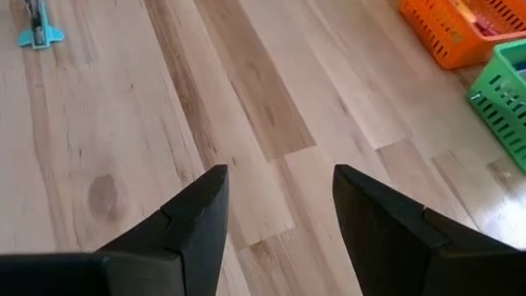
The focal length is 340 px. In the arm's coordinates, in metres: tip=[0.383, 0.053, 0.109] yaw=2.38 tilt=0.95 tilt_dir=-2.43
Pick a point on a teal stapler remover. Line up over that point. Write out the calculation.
Teal stapler remover: pixel (35, 14)
Where the gripper would land: (245, 256)
Error right in the image ≈ -0.169 m
Error up in the image ≈ 0.165 m
Image right, in the arm's axes = (cos(yaw), sin(yaw)) = (cos(2.38), sin(2.38)) = (-0.724, 0.690)
Image up, in the arm's axes = (-sin(yaw), cos(yaw)) = (-0.690, -0.724)
Move = error right × image right + error up × image up = -0.169 × (-0.724, 0.690) + 0.165 × (-0.690, -0.724) = (0.009, -0.236) m
Target = tip + move = (0.383, 0.053) + (0.009, -0.236) = (0.392, -0.183) m
Length of the move = √(0.009² + (-0.236)²) = 0.236 m
Lined up before moving (within 0.02 m)? 0.236 ≥ 0.02, so no
